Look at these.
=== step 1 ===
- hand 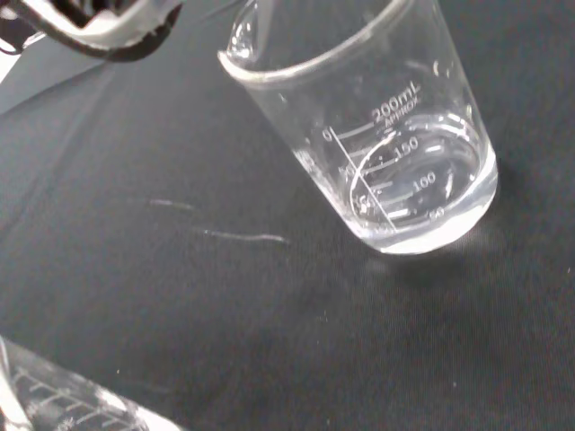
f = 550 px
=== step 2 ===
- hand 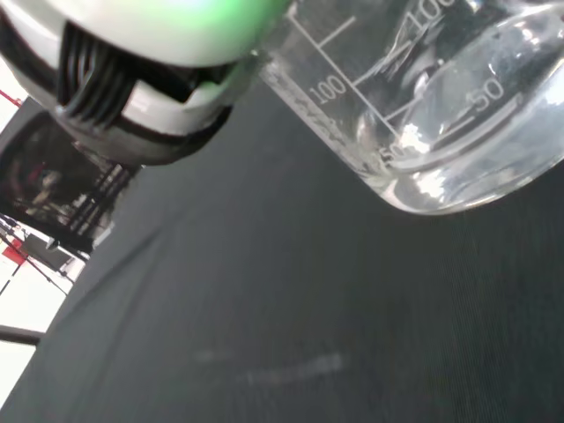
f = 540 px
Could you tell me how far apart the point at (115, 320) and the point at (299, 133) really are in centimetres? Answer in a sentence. Taking depth into account, the point at (115, 320) and the point at (299, 133) are 21.2 cm apart.
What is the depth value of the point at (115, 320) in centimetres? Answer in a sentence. From where the picture was taken, the point at (115, 320) is about 43.4 cm away.
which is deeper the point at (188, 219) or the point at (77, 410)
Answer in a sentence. Of the two, the point at (188, 219) and the point at (77, 410), the farther is the point at (188, 219).
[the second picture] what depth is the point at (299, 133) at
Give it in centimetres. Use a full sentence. The distance between the camera and the point at (299, 133) comes out to 37.3 cm.
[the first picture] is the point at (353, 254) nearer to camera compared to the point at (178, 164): yes
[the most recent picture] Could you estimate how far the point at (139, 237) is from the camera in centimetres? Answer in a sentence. The estimated depth of the point at (139, 237) from the camera is 56.6 cm.
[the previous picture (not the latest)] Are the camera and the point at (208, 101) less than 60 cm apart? yes
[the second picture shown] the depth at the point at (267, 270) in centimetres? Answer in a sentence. The range from the camera to the point at (267, 270) is 27.5 cm.
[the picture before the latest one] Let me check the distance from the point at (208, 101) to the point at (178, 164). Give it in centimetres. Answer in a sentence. The vector from the point at (208, 101) to the point at (178, 164) has a length of 5.8 cm.
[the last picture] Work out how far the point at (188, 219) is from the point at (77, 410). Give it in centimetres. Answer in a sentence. The point at (77, 410) lies at a distance from the point at (188, 219) of about 16.7 cm.
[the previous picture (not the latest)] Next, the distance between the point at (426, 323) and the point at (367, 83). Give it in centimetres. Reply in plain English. Straight-line distance, the point at (426, 323) to the point at (367, 83): 8.9 cm.
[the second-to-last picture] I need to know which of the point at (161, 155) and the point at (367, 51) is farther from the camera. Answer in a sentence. Between the point at (161, 155) and the point at (367, 51), the one lying at greater depth is the point at (161, 155).
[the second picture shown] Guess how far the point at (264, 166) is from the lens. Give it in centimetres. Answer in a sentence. By my estimate, the point at (264, 166) is 38.8 cm from the camera.
